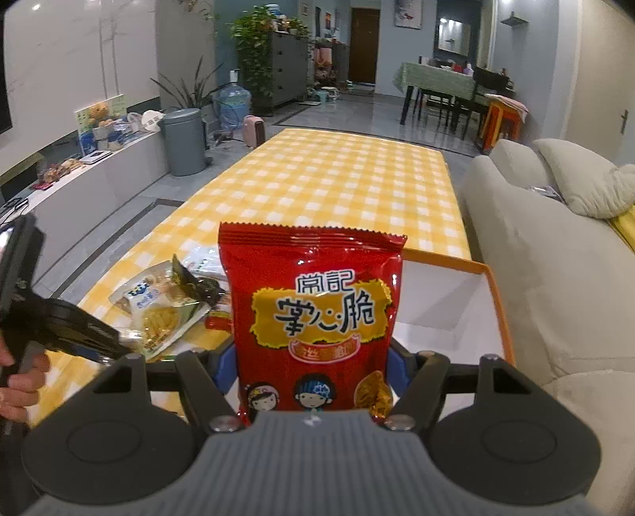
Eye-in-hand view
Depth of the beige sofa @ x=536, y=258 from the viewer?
54.0 centimetres
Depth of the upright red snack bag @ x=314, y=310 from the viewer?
10.6 centimetres
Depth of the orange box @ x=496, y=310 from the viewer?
24.2 centimetres
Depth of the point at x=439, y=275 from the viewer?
30.9 centimetres
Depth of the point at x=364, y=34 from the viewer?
409.7 centimetres
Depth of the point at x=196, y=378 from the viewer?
7.4 centimetres
